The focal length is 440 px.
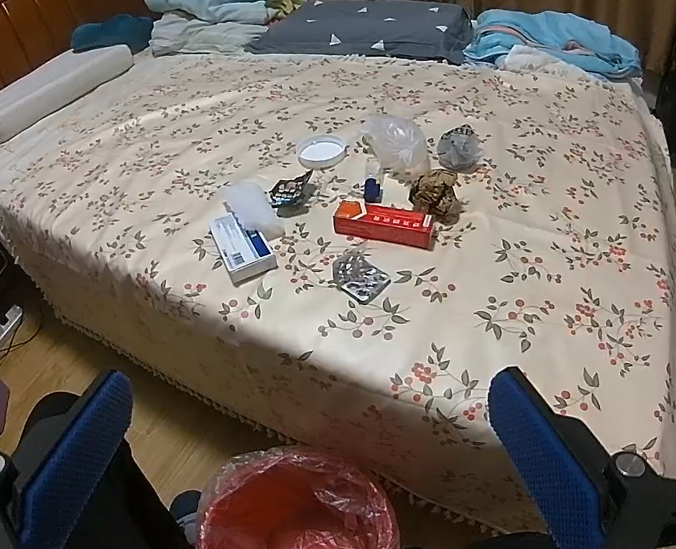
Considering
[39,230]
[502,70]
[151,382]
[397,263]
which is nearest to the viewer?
[397,263]

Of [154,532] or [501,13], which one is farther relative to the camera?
[501,13]

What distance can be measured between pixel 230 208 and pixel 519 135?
0.57 metres

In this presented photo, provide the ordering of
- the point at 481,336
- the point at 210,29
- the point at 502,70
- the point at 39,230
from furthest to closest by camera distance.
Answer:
the point at 210,29 → the point at 502,70 → the point at 39,230 → the point at 481,336

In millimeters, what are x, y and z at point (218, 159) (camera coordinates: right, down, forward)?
(-233, -224, 822)

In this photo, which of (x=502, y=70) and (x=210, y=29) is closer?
(x=502, y=70)

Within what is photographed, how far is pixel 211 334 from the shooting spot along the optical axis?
0.58 metres

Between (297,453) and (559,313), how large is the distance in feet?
1.46

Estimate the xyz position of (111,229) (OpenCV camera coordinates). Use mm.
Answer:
(-394, -76, 700)

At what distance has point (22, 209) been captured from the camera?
2.583 ft

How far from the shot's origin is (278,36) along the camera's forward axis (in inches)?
49.63

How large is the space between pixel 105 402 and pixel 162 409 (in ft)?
3.52

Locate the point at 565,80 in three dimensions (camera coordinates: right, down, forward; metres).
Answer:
(0.578, -0.474, 0.926)

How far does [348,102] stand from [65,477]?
0.98 metres

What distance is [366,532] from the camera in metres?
0.70

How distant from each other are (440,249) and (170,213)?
447 millimetres

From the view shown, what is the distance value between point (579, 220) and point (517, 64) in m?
0.57

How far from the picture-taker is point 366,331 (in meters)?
0.52

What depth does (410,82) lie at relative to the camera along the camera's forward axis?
3.254 feet

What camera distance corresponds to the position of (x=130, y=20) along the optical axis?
1.31m

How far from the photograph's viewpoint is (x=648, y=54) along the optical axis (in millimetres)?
1614

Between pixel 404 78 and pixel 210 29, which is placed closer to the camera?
pixel 404 78

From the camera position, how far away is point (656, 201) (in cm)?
64.1
